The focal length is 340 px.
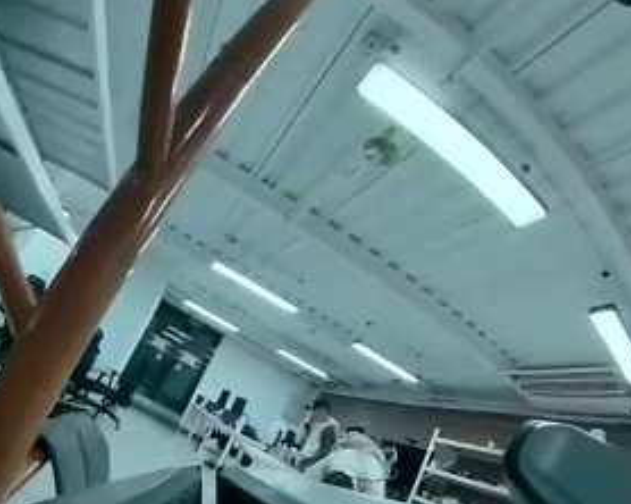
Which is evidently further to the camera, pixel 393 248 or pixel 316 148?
pixel 393 248

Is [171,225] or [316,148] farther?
[171,225]

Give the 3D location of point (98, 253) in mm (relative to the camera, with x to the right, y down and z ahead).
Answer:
(-95, -2, 132)

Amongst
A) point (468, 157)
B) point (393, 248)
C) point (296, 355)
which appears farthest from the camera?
point (296, 355)

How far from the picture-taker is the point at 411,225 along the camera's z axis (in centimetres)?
286.8

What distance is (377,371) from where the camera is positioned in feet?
16.700

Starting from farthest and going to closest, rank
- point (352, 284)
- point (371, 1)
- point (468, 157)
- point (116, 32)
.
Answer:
point (352, 284), point (116, 32), point (468, 157), point (371, 1)

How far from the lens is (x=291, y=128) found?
2.440 m

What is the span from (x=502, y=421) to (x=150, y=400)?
16.569 feet

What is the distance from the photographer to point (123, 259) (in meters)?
0.140

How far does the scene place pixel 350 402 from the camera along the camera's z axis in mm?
5851

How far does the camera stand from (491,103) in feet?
5.827

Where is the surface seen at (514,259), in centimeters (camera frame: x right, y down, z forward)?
(156.8, 3.0, 271.8)

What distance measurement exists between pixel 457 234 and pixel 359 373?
9.991 ft

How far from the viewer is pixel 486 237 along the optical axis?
8.704ft

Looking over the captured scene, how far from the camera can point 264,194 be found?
3.014 m

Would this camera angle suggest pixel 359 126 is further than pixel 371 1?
Yes

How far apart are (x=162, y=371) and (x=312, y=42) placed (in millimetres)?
4644

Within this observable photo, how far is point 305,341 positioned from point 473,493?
3.078 meters

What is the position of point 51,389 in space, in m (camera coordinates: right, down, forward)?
(-0.108, 0.057, 0.107)

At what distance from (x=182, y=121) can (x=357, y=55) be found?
1.969m

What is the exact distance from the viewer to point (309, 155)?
2.616 metres

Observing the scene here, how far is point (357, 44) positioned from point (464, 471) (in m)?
4.926
